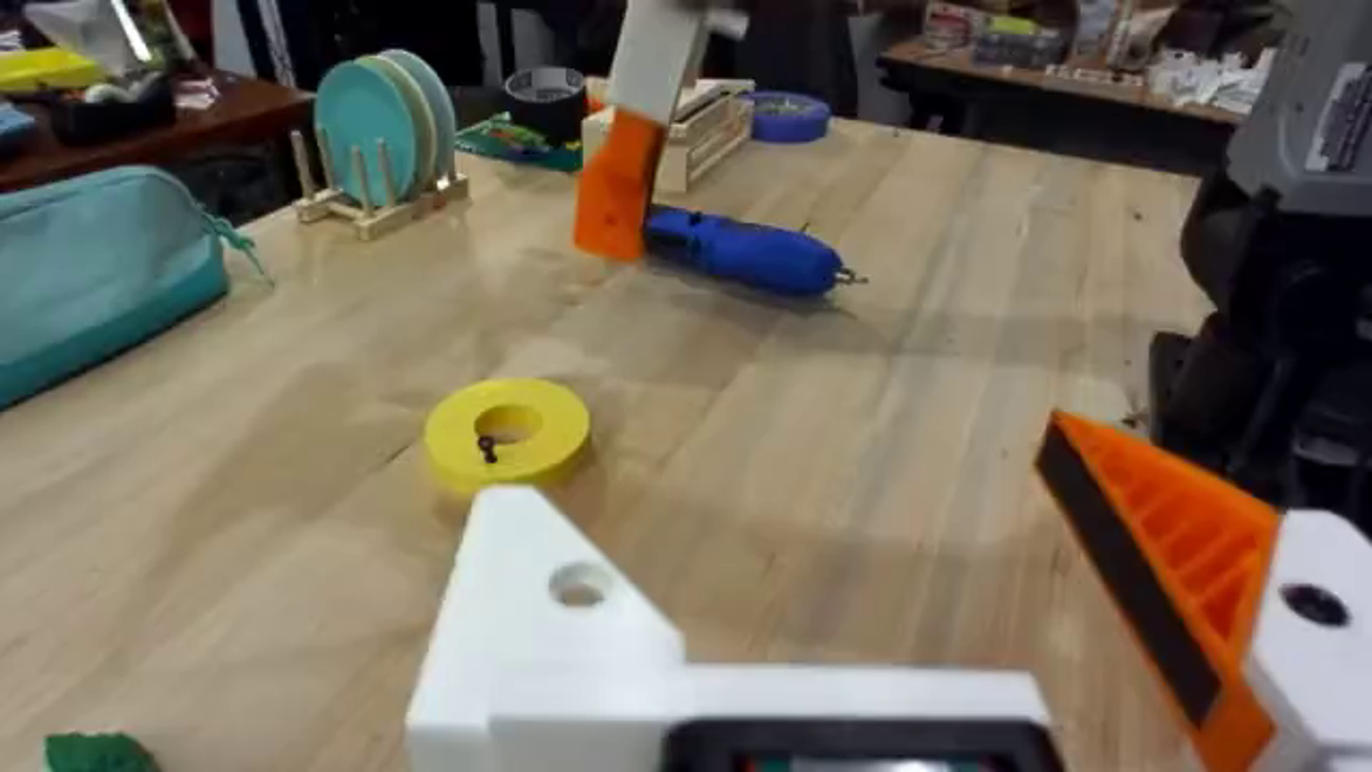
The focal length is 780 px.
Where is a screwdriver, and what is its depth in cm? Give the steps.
Pixel: (768, 258)
Edge pixels: (748, 285), (761, 226)
Size in pixels = sqrt((761 - 748)**2 + (285 - 226)**2) = 60 px
True size ~ 4.4 cm
Depth = focal length * true size / size in pixels = 780 * 4.4 / 60 = 57.2 cm
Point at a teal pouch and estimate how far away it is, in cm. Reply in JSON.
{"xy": [112, 249], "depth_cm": 49.0}
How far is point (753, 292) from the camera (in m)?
0.592
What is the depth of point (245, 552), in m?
0.369
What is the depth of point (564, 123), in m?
0.789
